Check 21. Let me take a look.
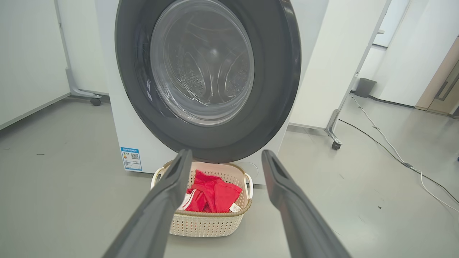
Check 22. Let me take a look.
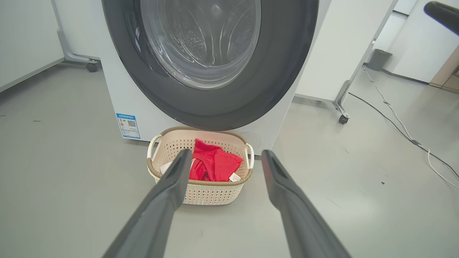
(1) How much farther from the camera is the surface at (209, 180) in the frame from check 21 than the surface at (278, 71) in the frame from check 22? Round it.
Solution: 26 cm.
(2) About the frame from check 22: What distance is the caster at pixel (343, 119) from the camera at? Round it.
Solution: 89 cm.
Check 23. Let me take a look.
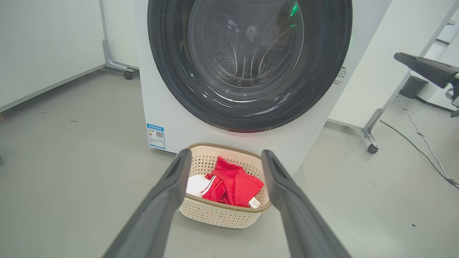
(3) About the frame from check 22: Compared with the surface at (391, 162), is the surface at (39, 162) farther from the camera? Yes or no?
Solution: No.
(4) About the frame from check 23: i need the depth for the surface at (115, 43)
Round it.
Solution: 102 cm.
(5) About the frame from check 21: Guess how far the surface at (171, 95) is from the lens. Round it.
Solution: 51 cm.
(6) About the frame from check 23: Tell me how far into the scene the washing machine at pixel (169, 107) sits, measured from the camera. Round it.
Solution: 53 cm.
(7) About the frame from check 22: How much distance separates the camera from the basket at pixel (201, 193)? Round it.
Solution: 44 cm.
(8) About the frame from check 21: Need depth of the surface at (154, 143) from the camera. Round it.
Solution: 59 cm.
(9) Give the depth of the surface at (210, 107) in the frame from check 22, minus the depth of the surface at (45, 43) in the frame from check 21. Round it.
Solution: -41 cm.
